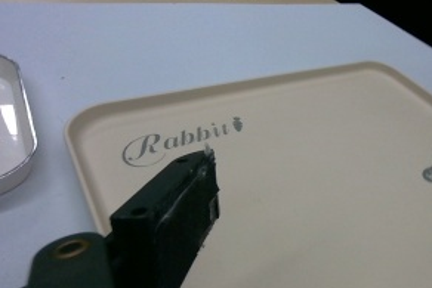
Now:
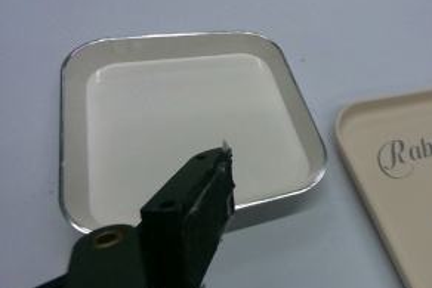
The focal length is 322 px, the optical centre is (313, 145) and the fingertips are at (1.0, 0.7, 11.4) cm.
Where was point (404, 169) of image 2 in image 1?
[153, 157]
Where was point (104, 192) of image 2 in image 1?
out of view
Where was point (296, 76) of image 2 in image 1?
[43, 90]
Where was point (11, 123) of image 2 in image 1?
out of view
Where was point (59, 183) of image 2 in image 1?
out of view
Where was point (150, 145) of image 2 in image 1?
out of view
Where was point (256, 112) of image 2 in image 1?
out of view
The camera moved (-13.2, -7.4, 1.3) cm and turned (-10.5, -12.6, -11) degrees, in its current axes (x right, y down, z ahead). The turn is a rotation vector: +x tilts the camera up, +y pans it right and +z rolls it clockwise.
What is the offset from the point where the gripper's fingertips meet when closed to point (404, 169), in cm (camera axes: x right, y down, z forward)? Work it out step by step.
In image 1: (153, 157)
Lens distortion: small
With the camera's turn undone = (153, 157) rotated by (10.5, 12.6, 11) degrees = (238, 77)
Shift in x = 238 − 404 = -166 px
Pixels from centre = 238 − 313 = -75 px
Depth = (focal length × move right − pixels from centre × move ahead) ÷ shift = (322 × (-13.2) − (-75) × 1.3) ÷ (-166) = (-4250.4 − (-97.5)) ÷ (-166) = -4152.9 ÷ (-166) = 25.0 cm
Right of the camera = (x − centre x) × depth ÷ focal length = (404 − 313) × 25.0 ÷ 322 = 7.1 cm
Down from the camera = (y − centre y) × depth ÷ focal length = (169 − 145) × 25.0 ÷ 322 = 1.9 cm
From the fingertips = (right, down, depth) − fingertips = (7.1, 1.9, 25.0) − (1.0, 0.7, 11.4) = (6.1, 1.2, 13.6) cm
Is that point where the fingertips would close? no
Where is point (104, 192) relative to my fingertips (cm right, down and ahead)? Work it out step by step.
In image 1: out of view, so can't triangulate
Depth by eye ≈ 18.7 cm
Right of the camera ≈ -12.3 cm
Down from the camera ≈ 2.8 cm
From the fingertips = (right, down, depth) − fingertips = (-12.3, 2.8, 18.7) − (1.0, 0.7, 11.4) = (-13.3, 2.1, 7.3) cm
Is that point where the fingertips would close? no
